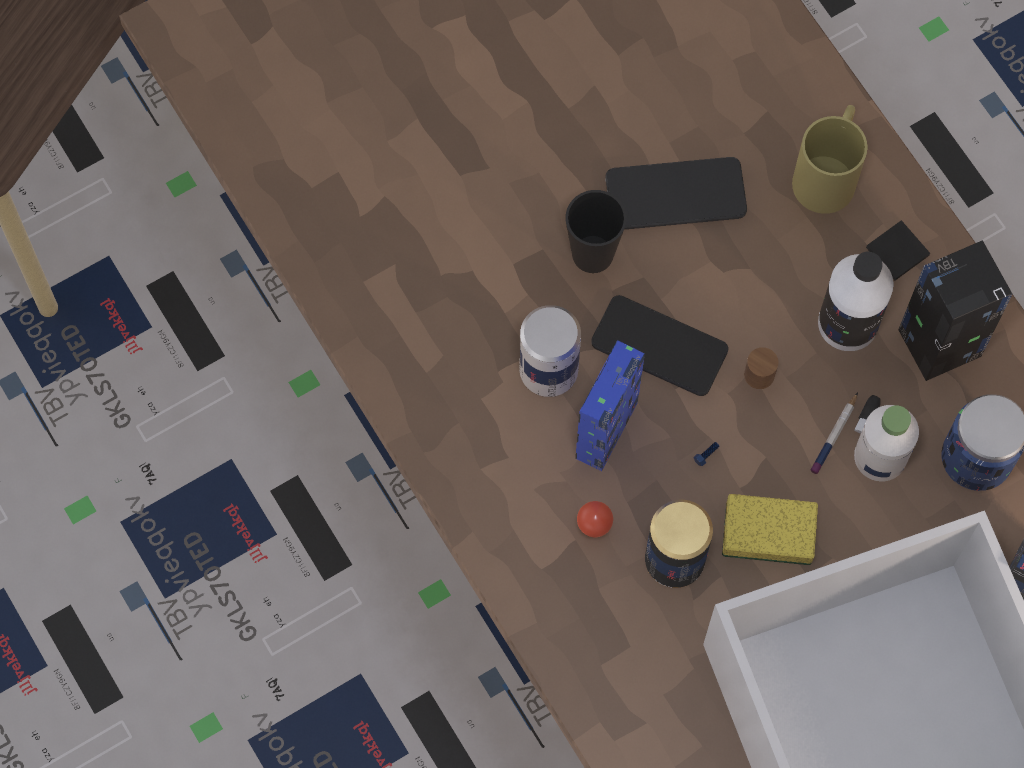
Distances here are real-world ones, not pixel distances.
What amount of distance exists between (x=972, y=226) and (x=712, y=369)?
3.456ft

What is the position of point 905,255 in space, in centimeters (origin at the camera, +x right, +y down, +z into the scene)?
(44.8, -14.6, 304.5)

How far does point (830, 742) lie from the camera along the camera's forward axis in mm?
2862

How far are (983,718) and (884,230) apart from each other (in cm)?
57.5

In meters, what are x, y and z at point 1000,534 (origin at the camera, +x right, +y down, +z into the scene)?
(0.538, 0.166, 2.944)

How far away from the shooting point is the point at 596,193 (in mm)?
2966

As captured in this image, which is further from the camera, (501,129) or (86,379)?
(86,379)

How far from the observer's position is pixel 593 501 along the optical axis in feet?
9.59

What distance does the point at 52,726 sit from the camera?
367.0cm

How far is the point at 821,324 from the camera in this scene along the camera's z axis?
3.00 metres

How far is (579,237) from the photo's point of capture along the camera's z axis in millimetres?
3045

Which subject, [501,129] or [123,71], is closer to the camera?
[501,129]

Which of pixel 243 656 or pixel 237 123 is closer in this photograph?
pixel 237 123

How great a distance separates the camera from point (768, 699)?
2878 mm

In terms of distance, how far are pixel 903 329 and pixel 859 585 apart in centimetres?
32.2

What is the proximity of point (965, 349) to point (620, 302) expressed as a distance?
15.31 inches

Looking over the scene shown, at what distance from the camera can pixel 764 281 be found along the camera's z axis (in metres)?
3.04
